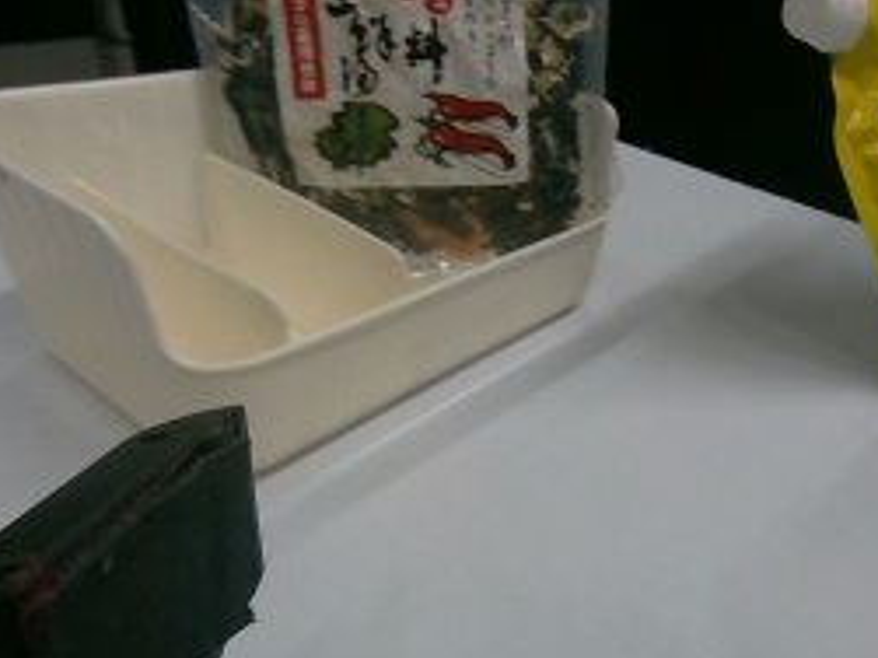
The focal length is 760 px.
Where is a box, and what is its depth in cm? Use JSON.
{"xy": [215, 299], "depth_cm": 24.3}
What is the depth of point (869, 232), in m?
0.308
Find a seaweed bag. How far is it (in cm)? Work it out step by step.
Position in the image: (411, 99)
Edges: (246, 136), (599, 136)
Size in the image = 599 - 246 = 353 px
Physical size ≈ 14.8 cm
Distance from the camera = focal length · physical size / size in the image = 760 · 14.8 / 353 = 31.9 cm
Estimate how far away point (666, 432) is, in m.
0.306
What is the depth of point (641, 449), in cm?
29.4
